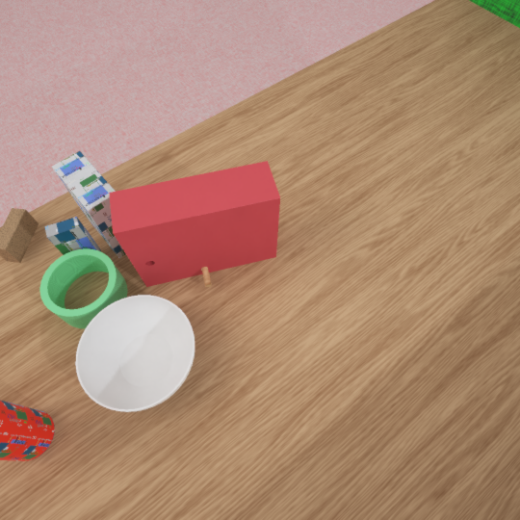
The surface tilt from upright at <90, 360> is 28 degrees.
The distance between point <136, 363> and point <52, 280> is 15.2 cm.
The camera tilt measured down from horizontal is 62 degrees.
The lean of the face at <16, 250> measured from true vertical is 0 degrees.
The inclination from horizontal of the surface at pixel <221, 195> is 0 degrees.
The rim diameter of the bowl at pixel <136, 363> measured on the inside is 13.0 cm.
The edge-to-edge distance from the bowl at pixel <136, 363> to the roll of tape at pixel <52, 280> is 1.0 cm.
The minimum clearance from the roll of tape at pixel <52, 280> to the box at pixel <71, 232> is 0.5 cm.
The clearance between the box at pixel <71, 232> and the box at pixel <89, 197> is 1.3 cm.
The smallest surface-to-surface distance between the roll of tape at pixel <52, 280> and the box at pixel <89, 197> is 1.7 cm.
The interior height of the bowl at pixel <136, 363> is 4.8 cm.
